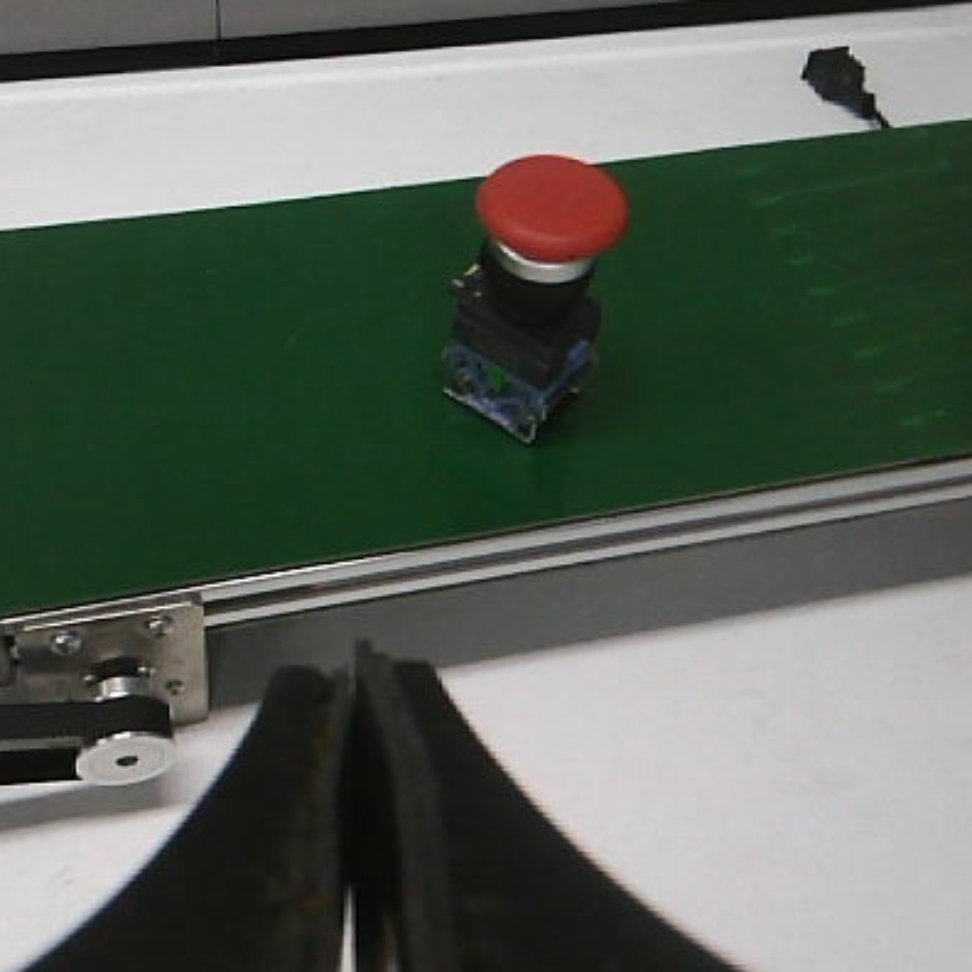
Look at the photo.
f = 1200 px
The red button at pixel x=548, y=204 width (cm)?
4
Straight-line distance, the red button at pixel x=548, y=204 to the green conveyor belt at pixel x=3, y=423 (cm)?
17
